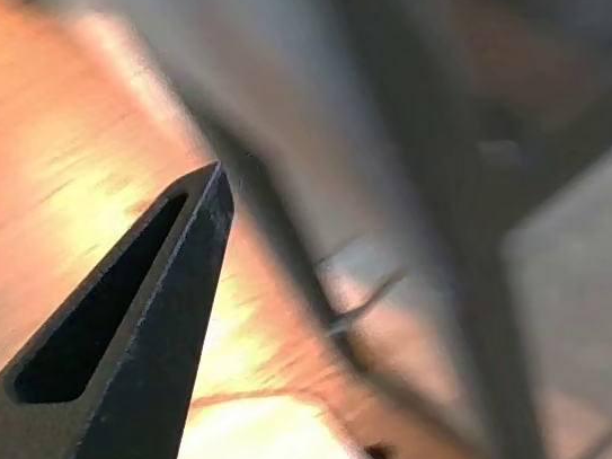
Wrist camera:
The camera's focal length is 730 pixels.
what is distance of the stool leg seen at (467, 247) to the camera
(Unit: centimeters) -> The stool leg seen at (467, 247) sits about 27.0 cm away.
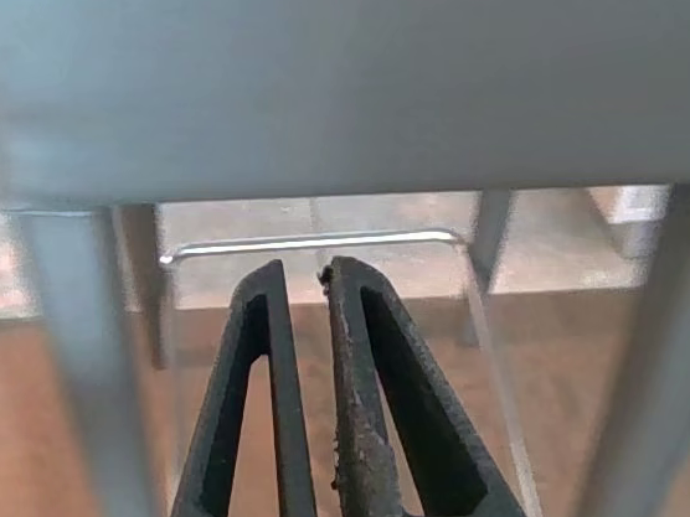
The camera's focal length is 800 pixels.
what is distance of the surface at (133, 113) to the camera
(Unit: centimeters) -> The surface at (133, 113) sits about 29.9 cm away.
